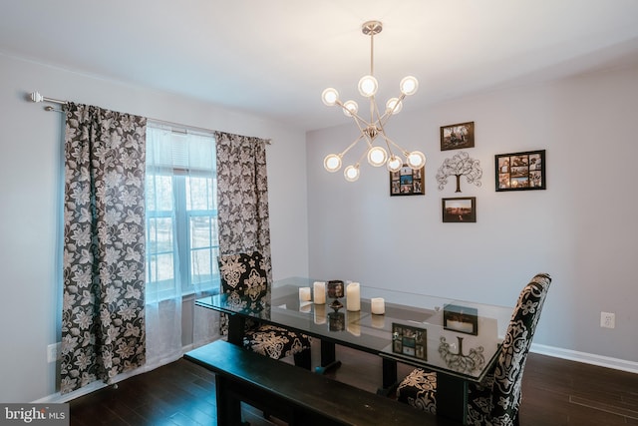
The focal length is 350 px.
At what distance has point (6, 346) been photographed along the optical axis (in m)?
2.29

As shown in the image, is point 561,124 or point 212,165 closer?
point 561,124

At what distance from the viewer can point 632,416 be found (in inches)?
86.3

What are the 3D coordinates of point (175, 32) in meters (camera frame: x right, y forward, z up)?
(-0.86, 2.08, 1.09)

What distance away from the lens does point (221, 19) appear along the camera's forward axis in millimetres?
1955

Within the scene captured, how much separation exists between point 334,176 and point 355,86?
153cm

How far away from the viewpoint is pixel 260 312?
2.23 metres

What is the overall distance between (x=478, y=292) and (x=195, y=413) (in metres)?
2.66

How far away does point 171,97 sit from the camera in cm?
319

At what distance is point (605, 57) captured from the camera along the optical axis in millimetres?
2521

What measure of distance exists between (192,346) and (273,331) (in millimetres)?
1286

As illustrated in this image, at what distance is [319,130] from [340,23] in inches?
99.3

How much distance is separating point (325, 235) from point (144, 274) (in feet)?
7.35

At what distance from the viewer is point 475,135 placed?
3.36 metres

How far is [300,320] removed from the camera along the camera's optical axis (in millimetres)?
2062

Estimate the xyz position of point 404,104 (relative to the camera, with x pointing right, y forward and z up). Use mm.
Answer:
(868, 3516, 1106)

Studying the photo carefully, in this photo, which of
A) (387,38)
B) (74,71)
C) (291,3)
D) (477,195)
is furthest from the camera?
(477,195)

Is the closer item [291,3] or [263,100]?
[291,3]

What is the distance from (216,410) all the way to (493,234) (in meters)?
2.77

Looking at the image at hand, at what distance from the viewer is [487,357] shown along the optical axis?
1543mm

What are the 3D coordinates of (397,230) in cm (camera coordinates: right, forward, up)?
(88, 387, -20)

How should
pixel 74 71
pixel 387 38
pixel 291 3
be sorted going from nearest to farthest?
pixel 291 3
pixel 387 38
pixel 74 71

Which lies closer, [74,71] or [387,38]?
[387,38]
